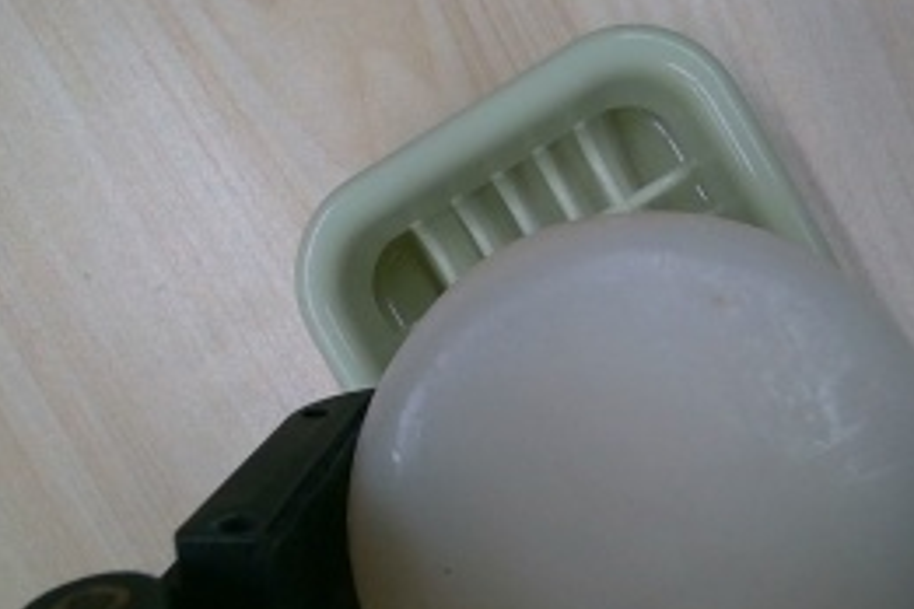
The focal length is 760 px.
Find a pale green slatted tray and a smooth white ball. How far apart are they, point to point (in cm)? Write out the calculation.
Pale green slatted tray: at (348, 239), depth ≈ 12.9 cm
Smooth white ball: at (660, 502), depth ≈ 7.0 cm
Gap across the image ≈ 5.7 cm
Depth gap = 12.9 − 7.0 = 5.9 cm
Distance = √(gap across the image² + depth gap²) = √(5.7² + 5.9²) = 8.2 cm
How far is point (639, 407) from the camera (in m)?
0.069
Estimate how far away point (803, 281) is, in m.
0.071
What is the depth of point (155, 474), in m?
0.168
